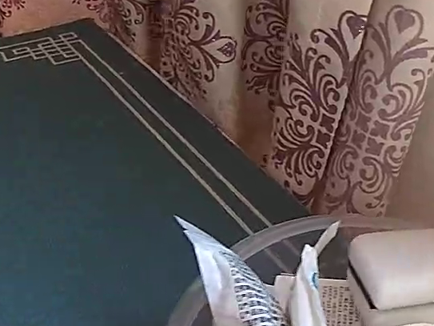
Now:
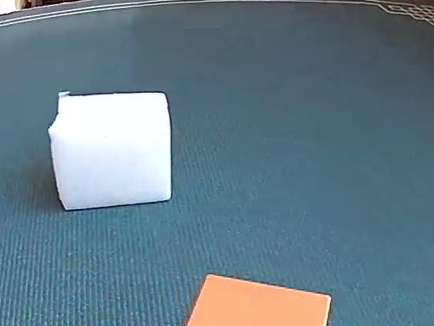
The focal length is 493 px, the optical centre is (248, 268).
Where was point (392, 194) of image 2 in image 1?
out of view
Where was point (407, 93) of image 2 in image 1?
out of view
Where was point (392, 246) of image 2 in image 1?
out of view
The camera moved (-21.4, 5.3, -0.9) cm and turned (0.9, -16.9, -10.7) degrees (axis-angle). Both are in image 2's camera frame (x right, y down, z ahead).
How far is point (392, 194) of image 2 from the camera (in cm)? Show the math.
Same point in image 1: out of view, so can't triangulate
Depth by eye ≈ 24.8 cm
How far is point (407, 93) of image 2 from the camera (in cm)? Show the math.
Same point in image 1: out of view, so can't triangulate
Depth by eye ≈ 33.2 cm
